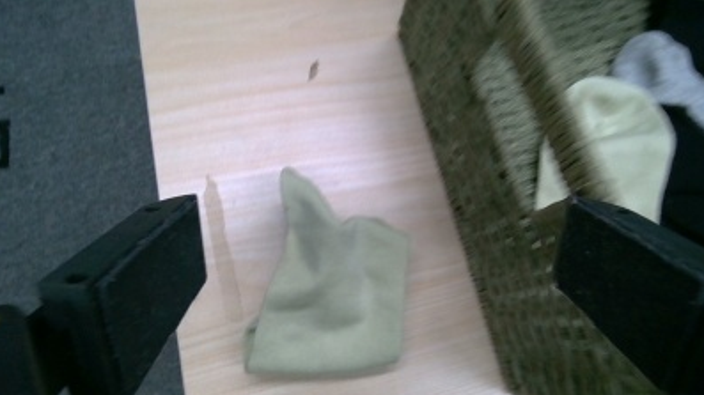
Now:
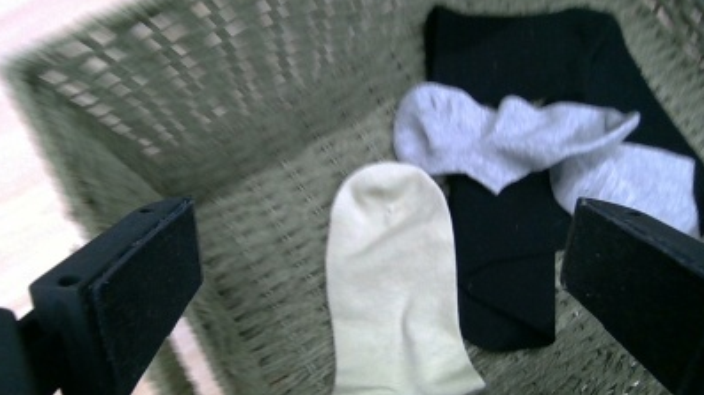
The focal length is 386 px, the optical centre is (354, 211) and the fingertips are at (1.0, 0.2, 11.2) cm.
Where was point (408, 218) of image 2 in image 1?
[622, 131]
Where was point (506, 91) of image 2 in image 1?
out of view
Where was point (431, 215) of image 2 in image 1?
[650, 131]
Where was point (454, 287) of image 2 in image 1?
[659, 196]
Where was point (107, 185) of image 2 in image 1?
out of view
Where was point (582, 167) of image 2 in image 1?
out of view
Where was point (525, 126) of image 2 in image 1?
out of view
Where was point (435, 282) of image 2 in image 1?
[642, 186]
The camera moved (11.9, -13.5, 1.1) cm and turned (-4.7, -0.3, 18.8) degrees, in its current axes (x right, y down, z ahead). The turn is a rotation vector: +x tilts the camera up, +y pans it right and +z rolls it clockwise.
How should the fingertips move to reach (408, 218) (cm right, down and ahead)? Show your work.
Match in image 1: (622, 131)
Lens distortion: small
Corrected for the turn = (622, 131) rotated by (4.7, 0.3, -18.8) degrees = (586, 11)
Shift in y = 11 − 218 = -207 px
Pixels from centre = 11 − 211 = -200 px
Depth = (focal length × move down − pixels from centre × move ahead) / shift = (386 × (-13.5) − (-200) × 1.1) / (-207) = (-5211 − (-220)) / (-207) = -4991 / (-207) = 24.1 cm
Right of the camera = (x − centre x) × depth / focal length = (408 − 354) × 24.1 / 386 = 3.4 cm
Down from the camera = (y − centre y) × depth / focal length = (218 − 211) × 24.1 / 386 = 0.4 cm
Offset = (right, down, depth) − fingertips = (3.4, 0.4, 24.1) − (1.0, 0.2, 11.2) = (2.4, 0.2, 12.9) cm
Between the fingers? no
